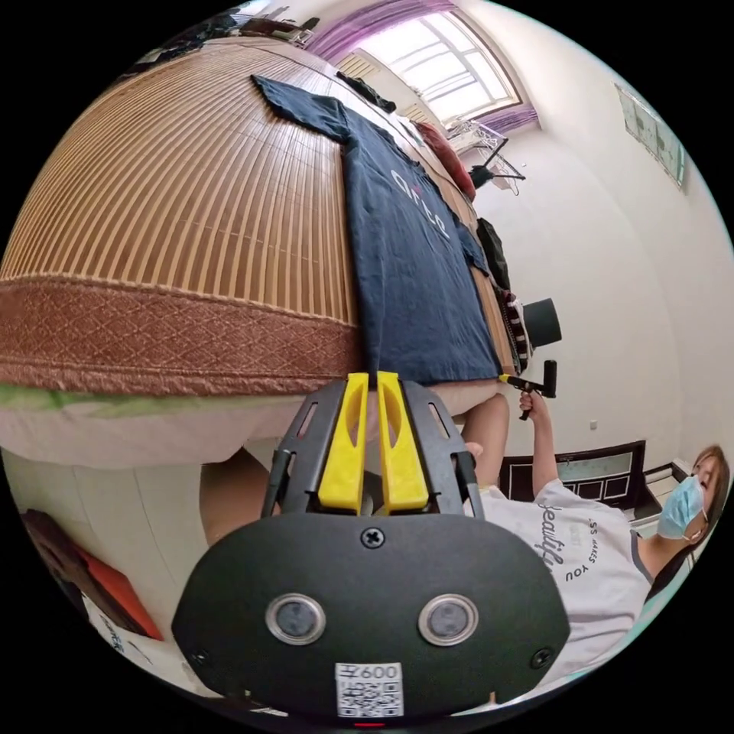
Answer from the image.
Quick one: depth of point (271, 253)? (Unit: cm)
16.2
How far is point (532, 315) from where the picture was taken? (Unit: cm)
199.6
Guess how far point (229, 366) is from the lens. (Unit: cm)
12.7
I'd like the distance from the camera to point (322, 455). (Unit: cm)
7.5
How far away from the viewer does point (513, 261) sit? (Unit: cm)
254.1
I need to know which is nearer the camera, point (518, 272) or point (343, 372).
point (343, 372)
